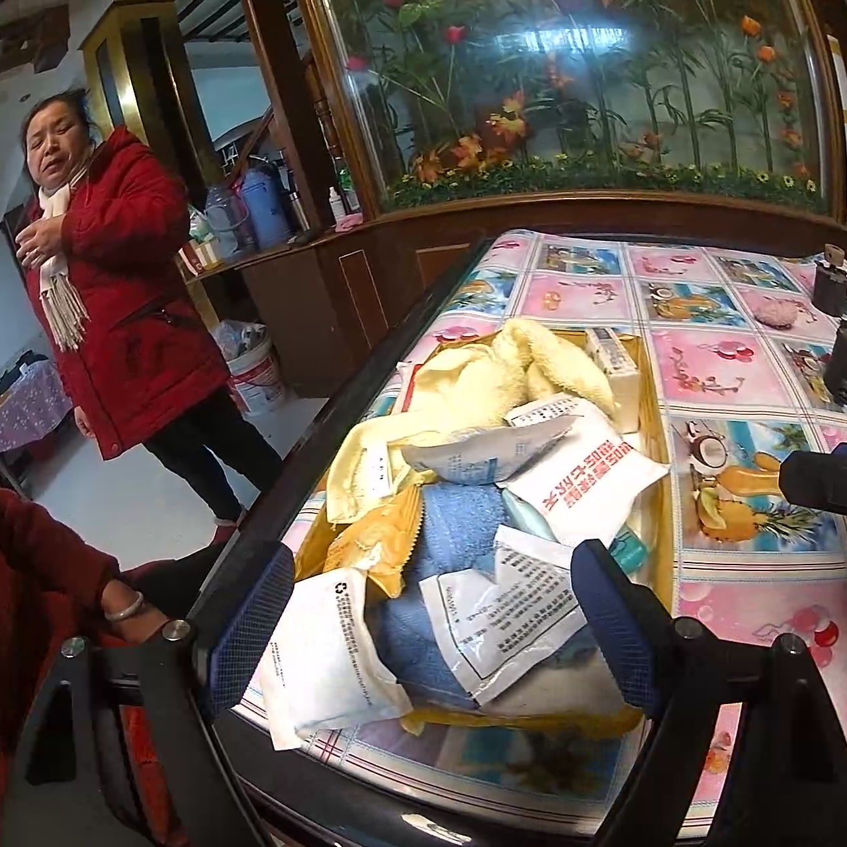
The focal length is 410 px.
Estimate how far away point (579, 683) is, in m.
0.16
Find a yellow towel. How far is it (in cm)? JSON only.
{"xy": [468, 386], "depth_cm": 24.1}
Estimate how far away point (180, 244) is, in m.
0.61
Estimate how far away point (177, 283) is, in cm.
68.1
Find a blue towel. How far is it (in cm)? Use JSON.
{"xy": [460, 518], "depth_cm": 19.7}
